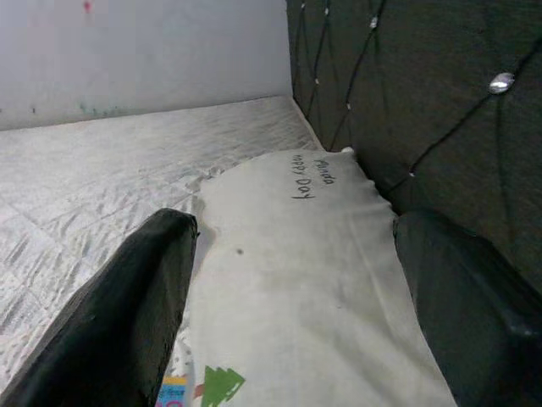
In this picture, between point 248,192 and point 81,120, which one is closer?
point 248,192

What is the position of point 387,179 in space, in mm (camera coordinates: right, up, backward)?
(193, 35, -577)

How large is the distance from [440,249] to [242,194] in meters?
0.47

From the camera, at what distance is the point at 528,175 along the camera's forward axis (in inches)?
11.43

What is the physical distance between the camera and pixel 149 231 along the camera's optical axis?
80mm

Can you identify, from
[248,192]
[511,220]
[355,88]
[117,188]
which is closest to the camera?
[511,220]

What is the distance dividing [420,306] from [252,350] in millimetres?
270

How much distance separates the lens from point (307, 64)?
103.0 cm

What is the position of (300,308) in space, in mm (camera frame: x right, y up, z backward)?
(28, -108, -344)

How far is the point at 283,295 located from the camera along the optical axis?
0.36 metres

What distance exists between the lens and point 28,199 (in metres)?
0.90

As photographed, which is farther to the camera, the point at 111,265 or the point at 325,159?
the point at 325,159

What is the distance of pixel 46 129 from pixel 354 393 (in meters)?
1.49

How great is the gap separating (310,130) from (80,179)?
0.69 meters

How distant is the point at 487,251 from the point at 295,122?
1.11 meters

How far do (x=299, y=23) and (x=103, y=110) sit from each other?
0.85 metres

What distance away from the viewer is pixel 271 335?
33.2 centimetres

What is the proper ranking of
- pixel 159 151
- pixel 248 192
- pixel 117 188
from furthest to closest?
pixel 159 151, pixel 117 188, pixel 248 192

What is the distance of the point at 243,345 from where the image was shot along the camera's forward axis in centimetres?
33.7

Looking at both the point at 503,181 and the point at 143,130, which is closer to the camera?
the point at 503,181

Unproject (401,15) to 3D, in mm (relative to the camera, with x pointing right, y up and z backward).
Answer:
(173, 245, -457)

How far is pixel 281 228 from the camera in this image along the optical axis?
44.2cm

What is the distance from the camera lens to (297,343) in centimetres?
31.9
